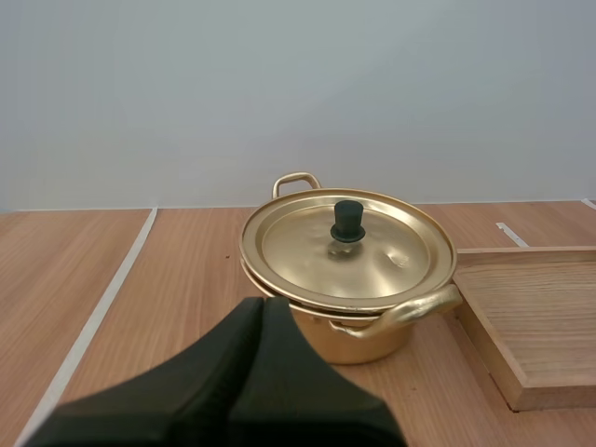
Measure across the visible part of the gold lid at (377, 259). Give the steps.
Real size ≈ 16.4 cm
Edges: (247, 223), (449, 279)
Size in pixels = √((449 - 247)² + (279 - 223)²) = 210 px
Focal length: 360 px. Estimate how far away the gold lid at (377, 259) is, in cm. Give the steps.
Distance from the camera = focal length × real size / size in pixels = 360 × 16.4 / 210 = 28.1 cm
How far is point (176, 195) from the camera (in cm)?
48.1
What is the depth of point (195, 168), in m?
0.463
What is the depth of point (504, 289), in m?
0.340
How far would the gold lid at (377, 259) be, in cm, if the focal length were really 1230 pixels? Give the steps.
Distance from the camera = focal length × real size / size in pixels = 1230 × 16.4 / 210 = 96.1 cm
